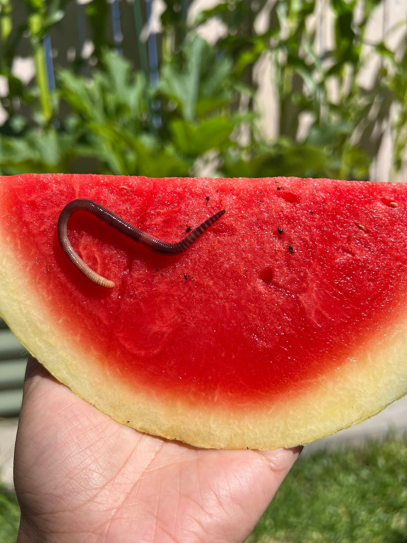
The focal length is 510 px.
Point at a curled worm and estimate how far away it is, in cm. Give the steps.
Position in the image: (124, 230)
Opposite edges: (59, 235), (221, 215)
Apparent size = √((221 − 59)² + (235 − 215)²) = 163 px
Real size ≈ 5.8 cm
Distance = focal length × real size / apparent size = 510 × 5.8 / 163 = 18.1 cm
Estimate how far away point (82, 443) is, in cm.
19.5
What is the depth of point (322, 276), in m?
0.18
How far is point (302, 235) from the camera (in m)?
0.18
